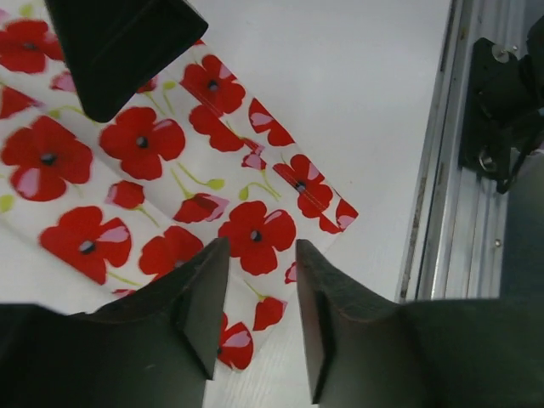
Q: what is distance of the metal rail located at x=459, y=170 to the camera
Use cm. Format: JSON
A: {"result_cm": 39.7}
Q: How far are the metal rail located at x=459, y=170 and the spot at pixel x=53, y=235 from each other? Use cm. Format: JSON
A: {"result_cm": 42.0}
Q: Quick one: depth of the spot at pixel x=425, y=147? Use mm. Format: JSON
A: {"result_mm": 389}
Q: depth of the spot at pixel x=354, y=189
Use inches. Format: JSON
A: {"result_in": 13.5}
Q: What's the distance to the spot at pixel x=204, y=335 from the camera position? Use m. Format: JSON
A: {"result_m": 0.100}
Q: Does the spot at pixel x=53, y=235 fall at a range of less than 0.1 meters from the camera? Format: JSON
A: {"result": false}
